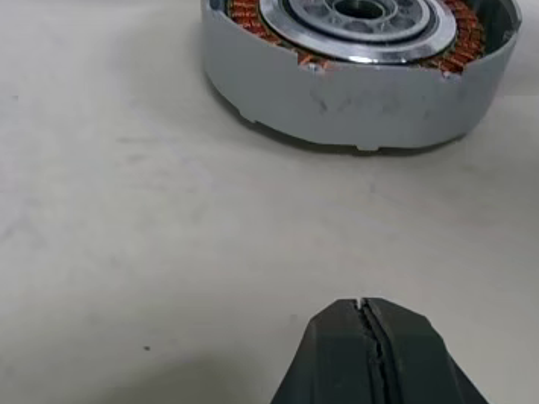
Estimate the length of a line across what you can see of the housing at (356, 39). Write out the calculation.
Real size: about 8.6 cm
Edge pixels: (204, 20), (508, 58)
Apparent size = sqrt((508 - 204)^2 + (58 - 20)^2) = 306 px
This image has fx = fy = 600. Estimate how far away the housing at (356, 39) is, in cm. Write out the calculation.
Distance from the camera = focal length * real size / apparent size = 600 * 8.6 / 306 = 16.9 cm
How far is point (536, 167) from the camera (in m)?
0.178
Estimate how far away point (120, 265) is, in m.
0.139
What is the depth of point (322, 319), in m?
0.090
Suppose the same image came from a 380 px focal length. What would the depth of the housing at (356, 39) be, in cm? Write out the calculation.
Distance from the camera = focal length * real size / apparent size = 380 * 8.6 / 306 = 10.7 cm
